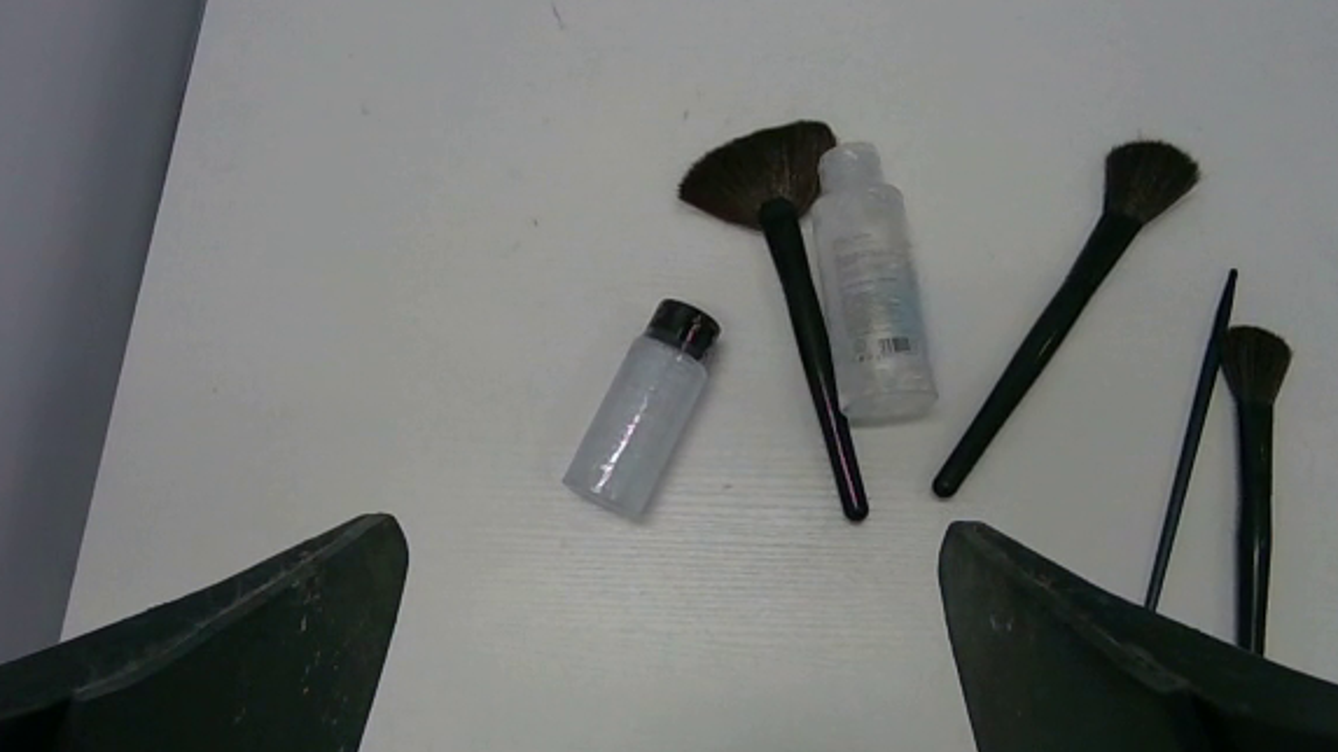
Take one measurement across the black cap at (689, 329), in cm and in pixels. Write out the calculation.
Physical span ≈ 2.7 cm
Endpoints: (654, 312), (713, 341)
Span in pixels = √((713 - 654)² + (341 - 312)²) = 66 px
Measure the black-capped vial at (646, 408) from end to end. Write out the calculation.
Physical span ≈ 9.0 cm
Endpoints: (600, 502), (697, 308)
Span in pixels = √((697 - 600)² + (502 - 308)²) = 217 px
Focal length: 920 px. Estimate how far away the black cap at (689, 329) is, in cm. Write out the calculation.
Distance = focal length × physical span / span in pixels = 920 × 2.7 / 66 = 37.6 cm
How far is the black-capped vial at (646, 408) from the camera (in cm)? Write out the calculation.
Distance = focal length × physical span / span in pixels = 920 × 9.0 / 217 = 38.2 cm
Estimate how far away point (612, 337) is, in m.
0.413
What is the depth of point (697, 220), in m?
0.424
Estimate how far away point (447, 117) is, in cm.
44.9
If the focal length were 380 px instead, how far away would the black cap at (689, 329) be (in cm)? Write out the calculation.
Distance = focal length × physical span / span in pixels = 380 × 2.7 / 66 = 15.5 cm
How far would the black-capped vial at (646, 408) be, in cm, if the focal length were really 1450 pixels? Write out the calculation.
Distance = focal length × physical span / span in pixels = 1450 × 9.0 / 217 = 60.1 cm
